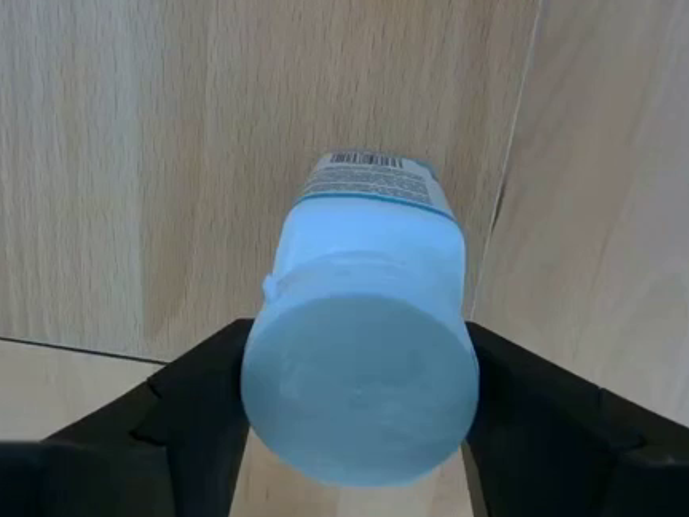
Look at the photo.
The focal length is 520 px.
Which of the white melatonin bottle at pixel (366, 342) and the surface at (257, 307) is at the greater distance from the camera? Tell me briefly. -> It would be the surface at (257, 307).
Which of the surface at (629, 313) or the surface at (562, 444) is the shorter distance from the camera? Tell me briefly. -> The surface at (562, 444) is nearer.
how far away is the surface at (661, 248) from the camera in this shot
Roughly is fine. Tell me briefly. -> Roughly 0.21 m from the viewpoint.
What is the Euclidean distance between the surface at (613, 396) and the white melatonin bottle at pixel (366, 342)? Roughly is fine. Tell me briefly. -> The distance is about 0.03 m.
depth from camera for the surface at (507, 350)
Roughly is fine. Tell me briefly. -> It's about 0.09 m away.
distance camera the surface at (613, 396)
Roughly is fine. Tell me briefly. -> Looks like 0.07 m.
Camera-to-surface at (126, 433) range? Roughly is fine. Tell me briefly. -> I'd say 0.06 m.
